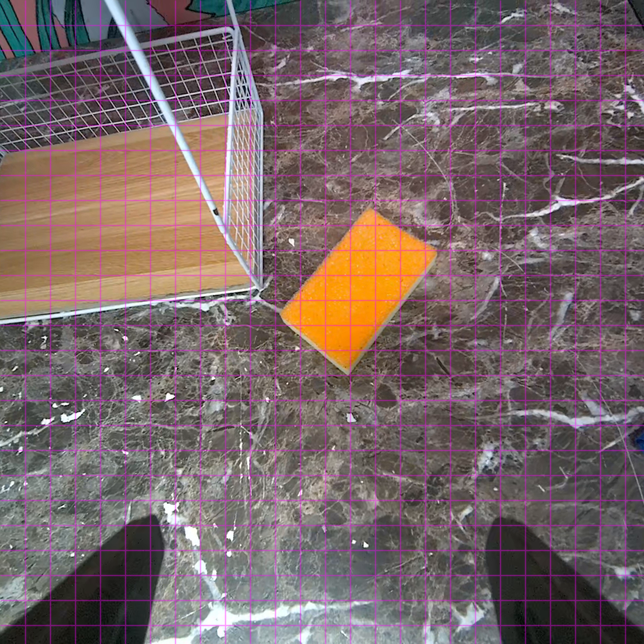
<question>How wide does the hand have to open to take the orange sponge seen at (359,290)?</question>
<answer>7.1 centimetres.</answer>
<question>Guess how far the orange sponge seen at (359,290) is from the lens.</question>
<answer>28.4 centimetres.</answer>
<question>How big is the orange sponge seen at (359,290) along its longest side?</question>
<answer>11.5 centimetres.</answer>
